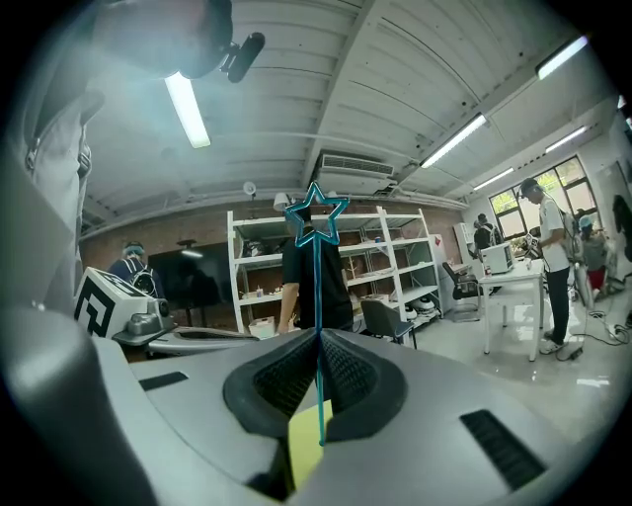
how far is the spot at (374, 327) from the spot at (196, 204) in real life Answer: Approximately 3.92 m
Please tell me the depth of the spot at (374, 327) as seen from the camera. Answer: Approximately 1.87 m
How far is the spot at (404, 280) from where the picture was taken? Answer: Approximately 3.56 m
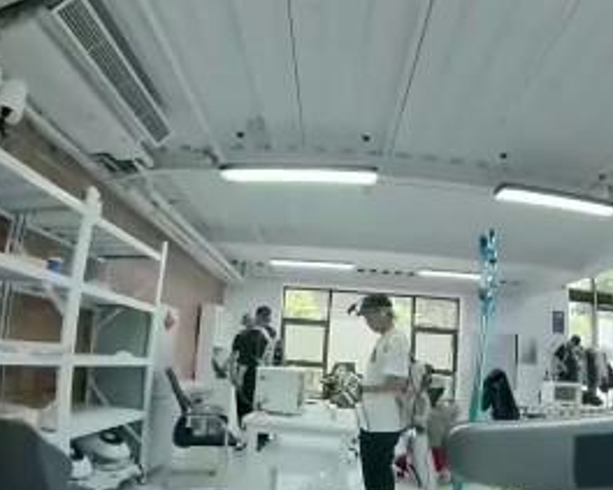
how far is the spot at (453, 251) from the spot at (203, 421) in real life Answer: Approximately 5.00 m
Please tell me the depth of the spot at (453, 251) as seen from the camera. Answer: Approximately 6.09 m
How far is the spot at (101, 66) from where the picture was taken? Answer: Approximately 2.37 m
